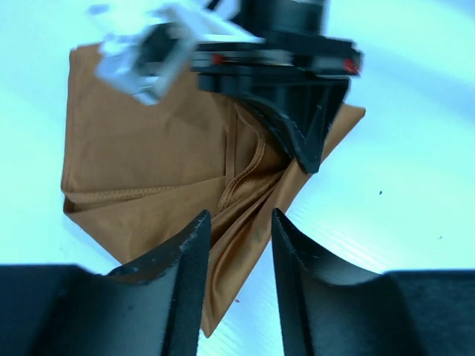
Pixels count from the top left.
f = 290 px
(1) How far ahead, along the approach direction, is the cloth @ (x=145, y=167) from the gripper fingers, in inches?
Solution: 4.0 in forward.
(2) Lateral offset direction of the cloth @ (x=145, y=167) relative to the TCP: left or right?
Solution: Left!
